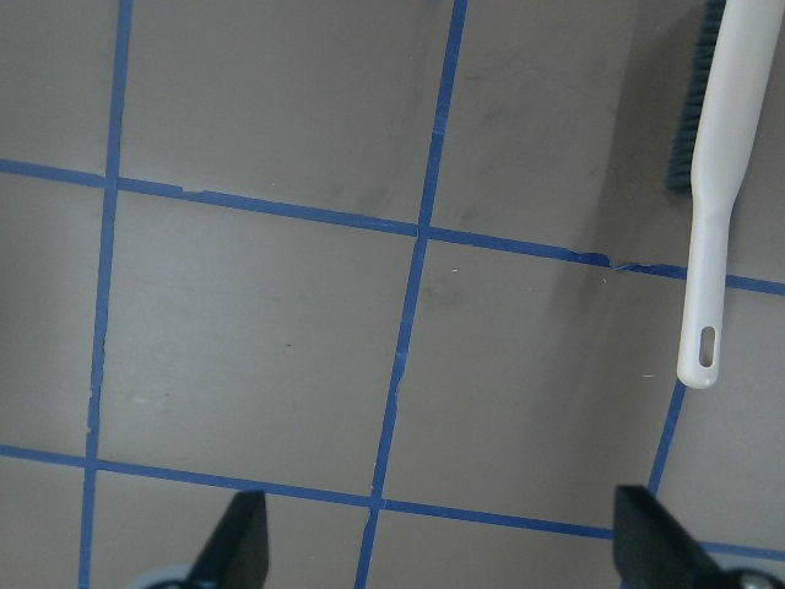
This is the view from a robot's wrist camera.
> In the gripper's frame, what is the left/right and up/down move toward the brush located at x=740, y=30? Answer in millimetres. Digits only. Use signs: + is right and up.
[218, 215]
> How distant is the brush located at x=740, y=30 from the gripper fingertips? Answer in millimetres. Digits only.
386
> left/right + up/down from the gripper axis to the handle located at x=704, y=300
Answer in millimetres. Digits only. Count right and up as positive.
[200, 33]
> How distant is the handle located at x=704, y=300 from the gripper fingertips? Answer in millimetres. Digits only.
308
